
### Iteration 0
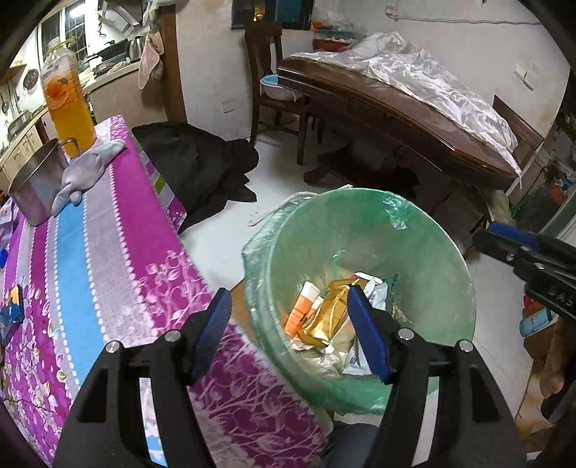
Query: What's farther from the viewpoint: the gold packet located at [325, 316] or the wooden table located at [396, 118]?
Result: The wooden table

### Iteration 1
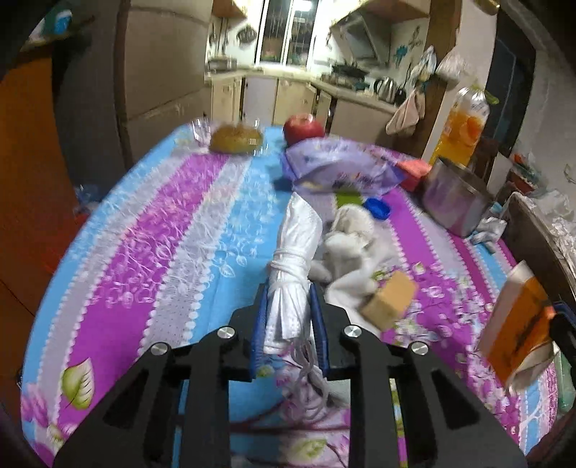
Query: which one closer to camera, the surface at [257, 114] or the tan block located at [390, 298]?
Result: The tan block located at [390, 298]
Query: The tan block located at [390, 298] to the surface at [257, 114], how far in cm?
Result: 284 cm
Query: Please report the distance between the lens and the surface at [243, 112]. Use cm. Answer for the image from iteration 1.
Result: 242 cm
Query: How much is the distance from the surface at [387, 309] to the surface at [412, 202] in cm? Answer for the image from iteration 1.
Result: 26 cm
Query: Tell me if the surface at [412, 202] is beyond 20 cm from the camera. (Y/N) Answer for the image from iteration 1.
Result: Y
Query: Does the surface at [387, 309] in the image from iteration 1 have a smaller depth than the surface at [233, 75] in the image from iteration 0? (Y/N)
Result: Y
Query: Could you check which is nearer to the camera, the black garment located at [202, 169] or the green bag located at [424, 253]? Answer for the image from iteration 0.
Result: The green bag
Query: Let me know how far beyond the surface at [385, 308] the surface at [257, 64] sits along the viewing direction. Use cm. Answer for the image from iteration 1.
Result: 222 cm
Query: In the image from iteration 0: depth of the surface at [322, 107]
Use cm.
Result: 58 cm
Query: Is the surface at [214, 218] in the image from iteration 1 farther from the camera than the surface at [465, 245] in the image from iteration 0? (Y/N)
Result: N
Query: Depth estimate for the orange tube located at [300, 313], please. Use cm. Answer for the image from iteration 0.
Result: 27 cm
